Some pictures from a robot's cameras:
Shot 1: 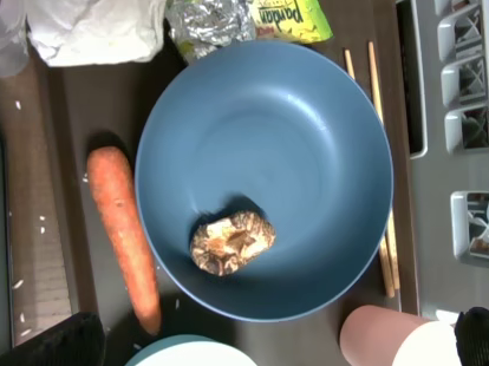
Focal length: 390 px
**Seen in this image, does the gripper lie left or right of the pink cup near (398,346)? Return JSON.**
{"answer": "left"}

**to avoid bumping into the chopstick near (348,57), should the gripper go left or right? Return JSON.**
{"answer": "left"}

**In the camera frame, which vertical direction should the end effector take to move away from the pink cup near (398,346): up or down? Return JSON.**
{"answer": "up"}

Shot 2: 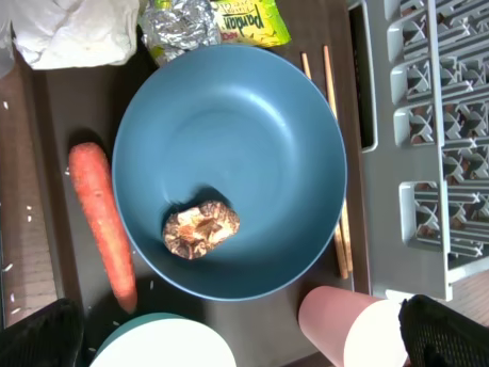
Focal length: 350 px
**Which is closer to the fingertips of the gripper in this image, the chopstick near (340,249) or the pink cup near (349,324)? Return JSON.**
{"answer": "pink cup"}

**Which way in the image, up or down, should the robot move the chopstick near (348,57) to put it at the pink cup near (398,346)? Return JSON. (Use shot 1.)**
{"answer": "down"}

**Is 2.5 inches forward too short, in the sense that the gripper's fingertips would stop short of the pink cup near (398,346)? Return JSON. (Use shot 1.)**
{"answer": true}

